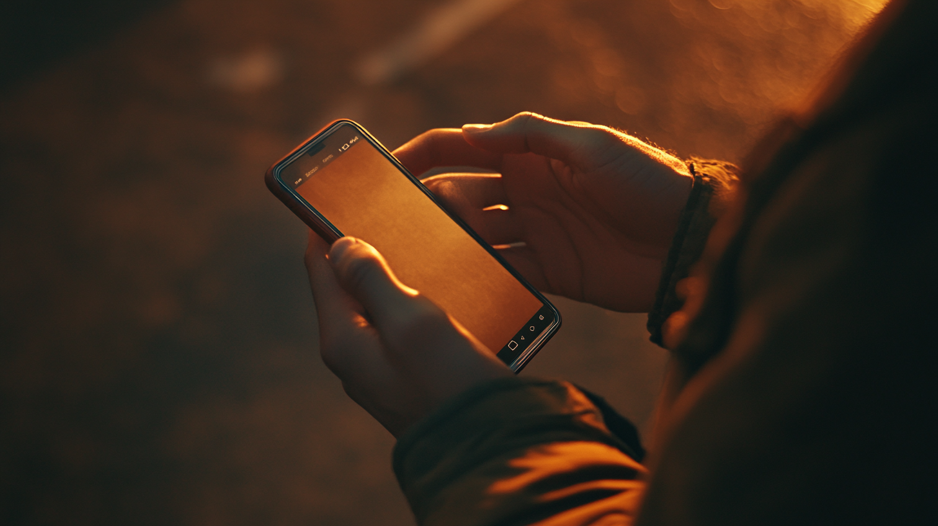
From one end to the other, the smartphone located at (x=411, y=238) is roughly 132 millimetres.
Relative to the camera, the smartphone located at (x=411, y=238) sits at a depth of 273 millimetres.
